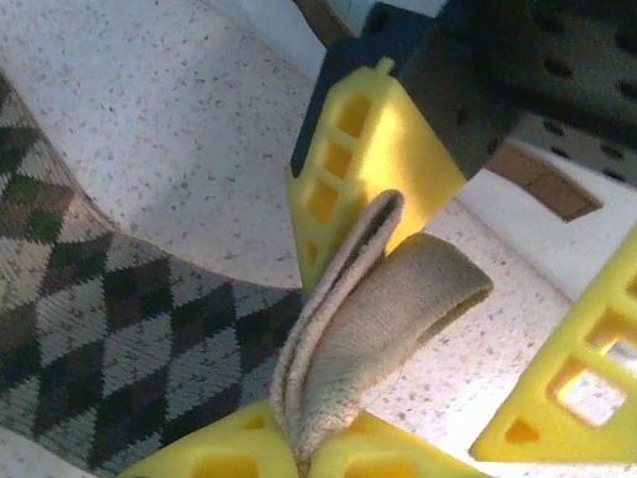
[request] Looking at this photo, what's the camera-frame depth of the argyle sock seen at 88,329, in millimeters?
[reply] 163 mm
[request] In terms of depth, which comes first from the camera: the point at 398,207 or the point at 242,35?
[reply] the point at 398,207
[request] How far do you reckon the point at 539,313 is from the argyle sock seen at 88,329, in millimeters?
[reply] 200 mm
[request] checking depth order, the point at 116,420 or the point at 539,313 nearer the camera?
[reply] the point at 116,420
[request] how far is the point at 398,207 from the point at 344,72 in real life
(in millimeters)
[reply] 39 mm
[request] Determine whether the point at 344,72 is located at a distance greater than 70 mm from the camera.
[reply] yes
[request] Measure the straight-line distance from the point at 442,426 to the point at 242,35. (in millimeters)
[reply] 214 mm
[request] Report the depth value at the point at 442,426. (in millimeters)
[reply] 200 mm
